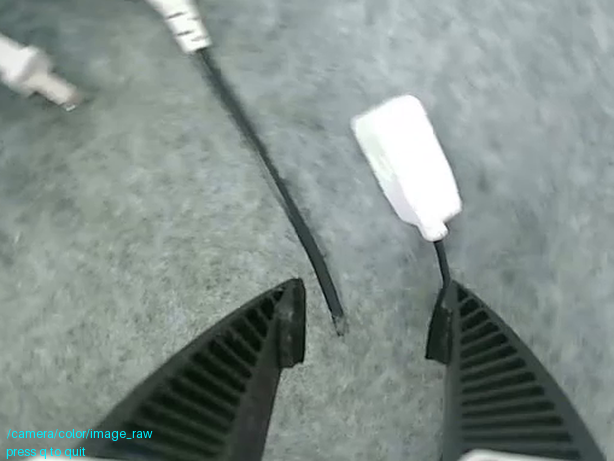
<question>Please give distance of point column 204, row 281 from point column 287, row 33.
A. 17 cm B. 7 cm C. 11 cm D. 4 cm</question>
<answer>C.</answer>
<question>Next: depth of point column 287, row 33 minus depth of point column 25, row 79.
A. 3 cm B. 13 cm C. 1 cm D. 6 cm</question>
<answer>A.</answer>
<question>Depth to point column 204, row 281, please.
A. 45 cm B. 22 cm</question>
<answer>B.</answer>
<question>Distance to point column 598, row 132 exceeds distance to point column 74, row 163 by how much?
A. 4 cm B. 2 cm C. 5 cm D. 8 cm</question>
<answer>A.</answer>
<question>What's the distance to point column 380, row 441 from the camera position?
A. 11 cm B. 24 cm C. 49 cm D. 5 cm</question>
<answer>B.</answer>
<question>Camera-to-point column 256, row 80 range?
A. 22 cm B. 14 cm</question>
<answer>A.</answer>
